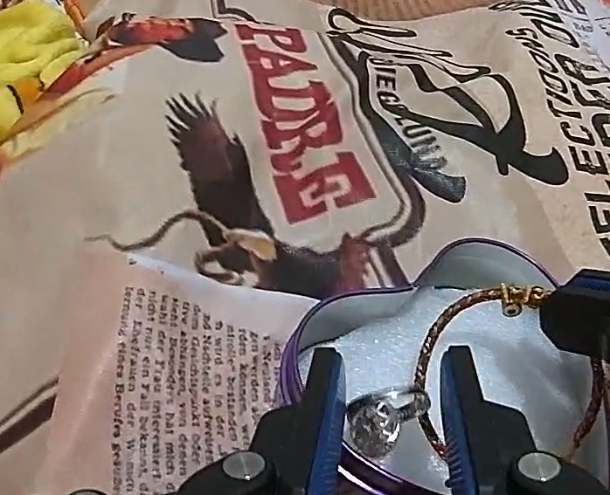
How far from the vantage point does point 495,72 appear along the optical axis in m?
0.279

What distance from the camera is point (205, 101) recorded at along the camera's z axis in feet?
0.720

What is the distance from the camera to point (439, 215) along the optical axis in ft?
0.716

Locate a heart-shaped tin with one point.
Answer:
[488, 279]

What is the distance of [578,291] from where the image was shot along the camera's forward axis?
0.129 meters

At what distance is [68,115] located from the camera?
20.2 cm

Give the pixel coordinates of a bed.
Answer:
(3, 332)

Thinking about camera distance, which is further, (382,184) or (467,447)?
(382,184)

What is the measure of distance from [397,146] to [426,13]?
284 mm

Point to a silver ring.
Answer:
(384,423)

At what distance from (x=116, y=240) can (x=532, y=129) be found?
20.6cm

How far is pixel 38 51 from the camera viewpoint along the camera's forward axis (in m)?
0.353

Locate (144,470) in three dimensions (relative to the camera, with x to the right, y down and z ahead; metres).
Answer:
(-0.048, 0.063, 0.140)

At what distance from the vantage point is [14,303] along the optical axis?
0.553 ft

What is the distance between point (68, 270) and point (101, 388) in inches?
1.70

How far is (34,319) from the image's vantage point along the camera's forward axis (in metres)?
0.162

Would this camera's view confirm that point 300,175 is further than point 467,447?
Yes

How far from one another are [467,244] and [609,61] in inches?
10.29

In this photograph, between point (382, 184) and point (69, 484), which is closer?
point (69, 484)

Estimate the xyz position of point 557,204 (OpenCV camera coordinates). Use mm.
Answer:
(118, -20, 232)
